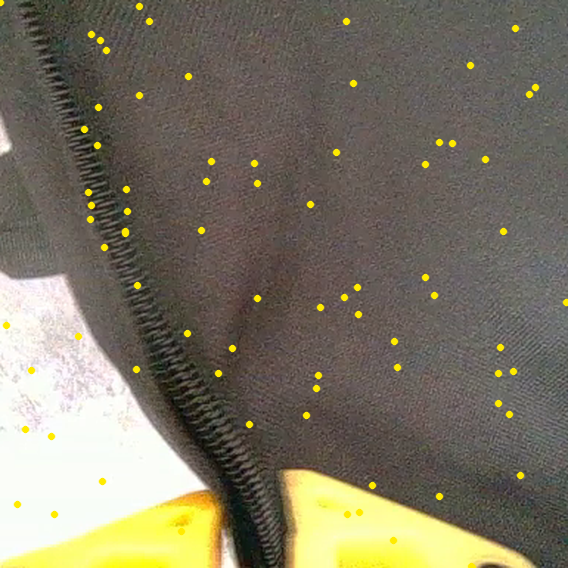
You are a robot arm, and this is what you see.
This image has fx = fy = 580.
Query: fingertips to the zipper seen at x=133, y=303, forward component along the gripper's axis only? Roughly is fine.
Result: 5 millimetres
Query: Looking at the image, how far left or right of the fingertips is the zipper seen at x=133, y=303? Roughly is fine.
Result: left: 17 millimetres
